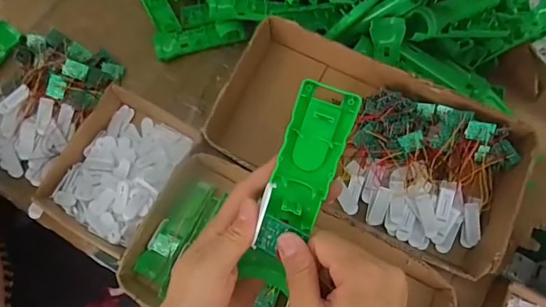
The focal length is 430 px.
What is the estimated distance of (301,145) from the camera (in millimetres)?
307

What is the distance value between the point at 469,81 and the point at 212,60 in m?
0.43

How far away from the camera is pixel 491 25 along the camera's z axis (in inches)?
26.41

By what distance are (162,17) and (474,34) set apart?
534 millimetres

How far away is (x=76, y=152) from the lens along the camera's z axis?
0.67 metres

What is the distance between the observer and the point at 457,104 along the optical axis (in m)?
0.61

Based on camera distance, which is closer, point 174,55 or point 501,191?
point 501,191

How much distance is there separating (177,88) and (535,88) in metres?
0.61

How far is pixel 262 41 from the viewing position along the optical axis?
649 millimetres

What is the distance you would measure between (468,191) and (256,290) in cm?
41.8

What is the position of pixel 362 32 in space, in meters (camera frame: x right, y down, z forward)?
(0.144, -0.193, 0.688)

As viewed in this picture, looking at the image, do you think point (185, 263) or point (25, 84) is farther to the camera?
point (25, 84)

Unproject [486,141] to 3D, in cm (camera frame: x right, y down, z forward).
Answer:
(29.8, -1.7, 59.9)

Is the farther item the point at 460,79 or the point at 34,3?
the point at 34,3

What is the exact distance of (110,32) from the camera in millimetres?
783

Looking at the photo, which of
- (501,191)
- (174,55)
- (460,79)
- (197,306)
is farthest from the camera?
(174,55)

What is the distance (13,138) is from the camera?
701 mm

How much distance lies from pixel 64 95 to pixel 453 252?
2.171ft

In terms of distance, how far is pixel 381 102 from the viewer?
2.088 ft

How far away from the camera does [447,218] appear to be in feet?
1.99

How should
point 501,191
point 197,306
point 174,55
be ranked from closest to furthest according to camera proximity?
point 197,306 → point 501,191 → point 174,55

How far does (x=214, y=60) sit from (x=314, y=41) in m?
0.20

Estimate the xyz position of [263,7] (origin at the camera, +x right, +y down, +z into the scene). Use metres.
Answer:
(-0.017, -0.246, 0.724)
